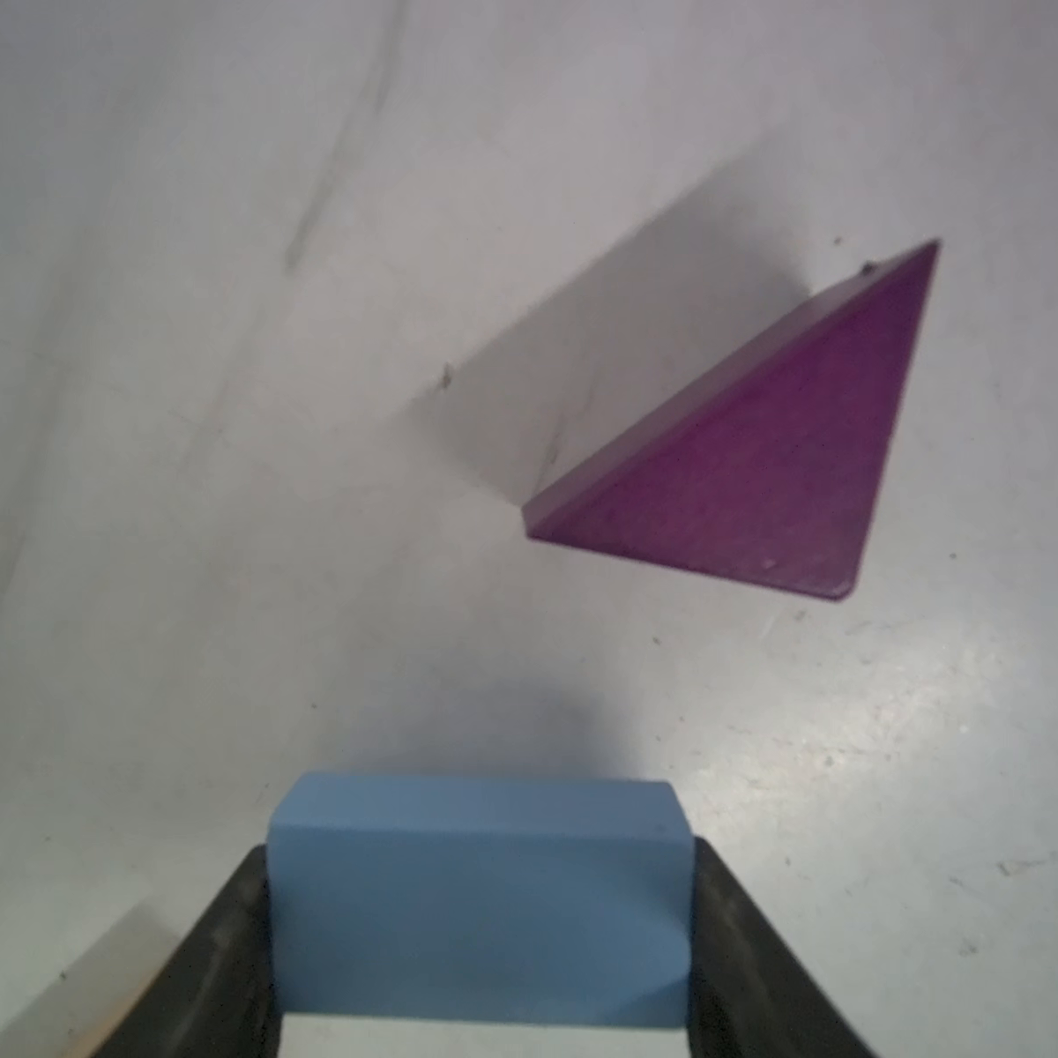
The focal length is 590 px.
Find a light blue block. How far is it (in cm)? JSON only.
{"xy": [463, 897], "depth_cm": 7.7}
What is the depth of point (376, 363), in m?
0.095
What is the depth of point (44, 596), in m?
0.102
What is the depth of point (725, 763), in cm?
10.4
